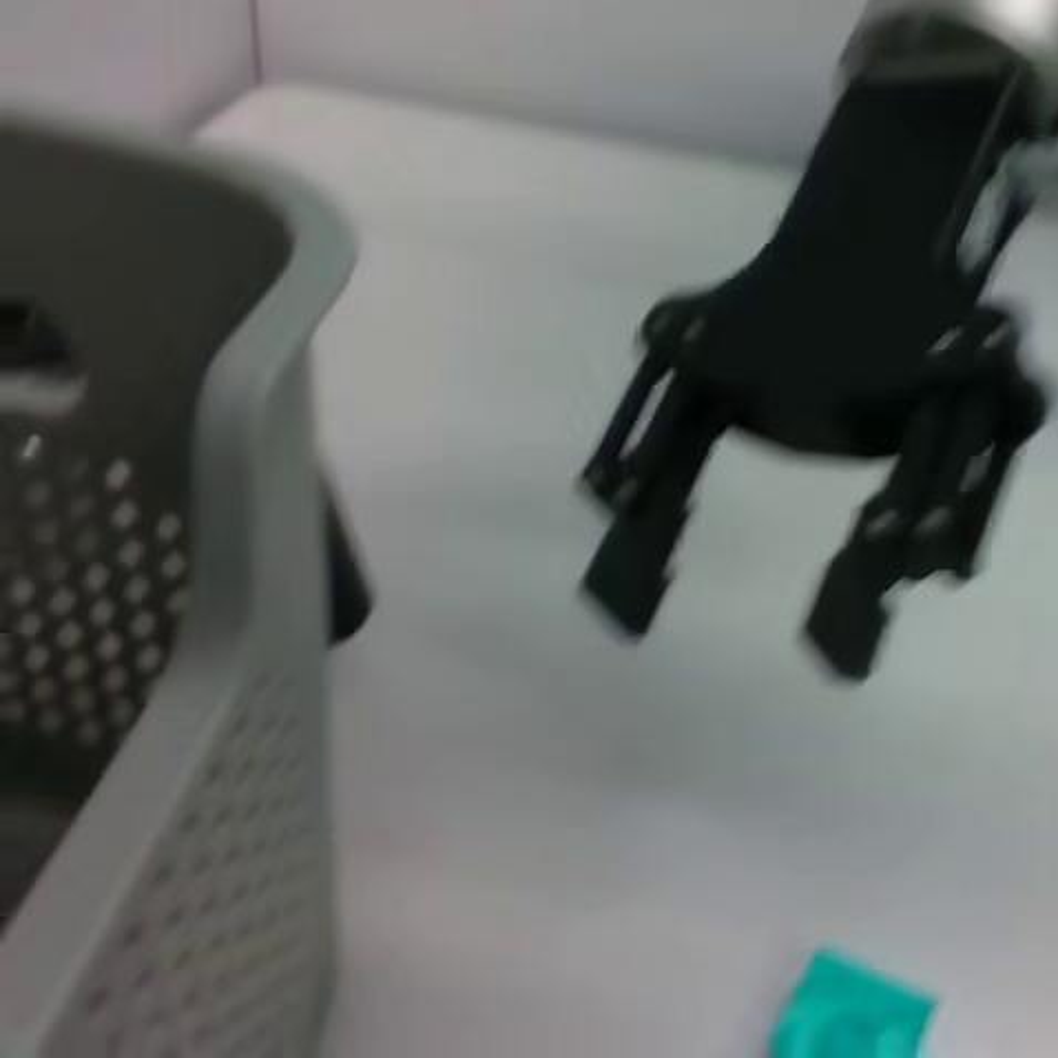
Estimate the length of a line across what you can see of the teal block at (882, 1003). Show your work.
Real size ≈ 3.6 cm
Edges: (786, 1003), (937, 1003)
Size in the image = 937 − 786 = 151 px
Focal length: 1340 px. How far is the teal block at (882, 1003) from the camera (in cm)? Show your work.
Distance from the camera = focal length × real size / size in the image = 1340 × 3.6 / 151 = 31.9 cm
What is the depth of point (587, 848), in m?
0.37
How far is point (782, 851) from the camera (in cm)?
37.3
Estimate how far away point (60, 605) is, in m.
0.31
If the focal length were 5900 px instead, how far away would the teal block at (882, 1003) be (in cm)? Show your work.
Distance from the camera = focal length × real size / size in the image = 5900 × 3.6 / 151 = 140.7 cm
